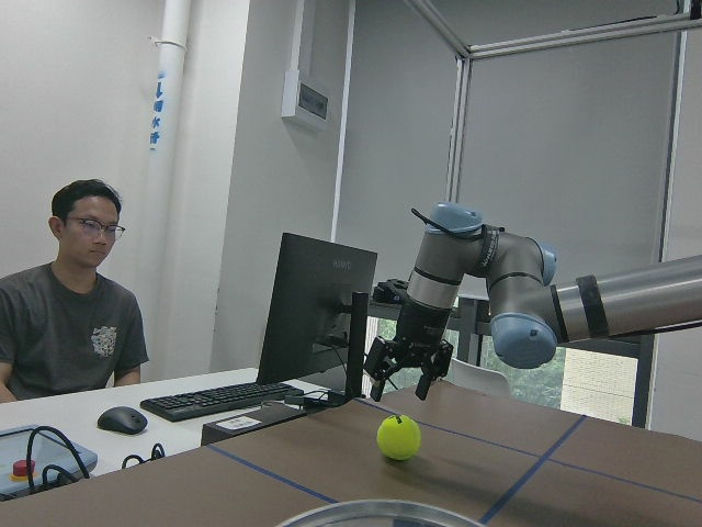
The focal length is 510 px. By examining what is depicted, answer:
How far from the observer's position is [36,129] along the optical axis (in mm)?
2202

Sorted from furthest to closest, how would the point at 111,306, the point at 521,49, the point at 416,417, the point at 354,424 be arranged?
the point at 111,306 → the point at 521,49 → the point at 416,417 → the point at 354,424

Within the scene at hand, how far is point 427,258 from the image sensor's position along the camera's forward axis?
0.741 metres

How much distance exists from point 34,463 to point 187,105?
6.740 feet

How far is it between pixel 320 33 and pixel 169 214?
4.283 ft

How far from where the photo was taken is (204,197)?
7.892 feet

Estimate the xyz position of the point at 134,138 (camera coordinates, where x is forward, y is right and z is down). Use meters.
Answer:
(2.585, -1.100, -0.644)

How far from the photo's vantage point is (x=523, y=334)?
0.600m

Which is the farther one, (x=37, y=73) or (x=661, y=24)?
(x=37, y=73)

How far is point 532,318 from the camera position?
2.007 ft

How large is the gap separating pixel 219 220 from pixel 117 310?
808 mm

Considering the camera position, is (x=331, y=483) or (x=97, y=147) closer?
(x=331, y=483)

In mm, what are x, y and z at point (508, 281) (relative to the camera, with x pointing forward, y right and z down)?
(670, 207, 21)

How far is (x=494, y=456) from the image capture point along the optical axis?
848 mm

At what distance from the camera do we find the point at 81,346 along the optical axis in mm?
1531

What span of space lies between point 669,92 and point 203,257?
7.331ft

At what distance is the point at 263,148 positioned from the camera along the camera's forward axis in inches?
98.60

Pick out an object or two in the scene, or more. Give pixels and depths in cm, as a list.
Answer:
- operator (78, 296): 154.9 cm
- tennis ball (397, 436): 77.1 cm
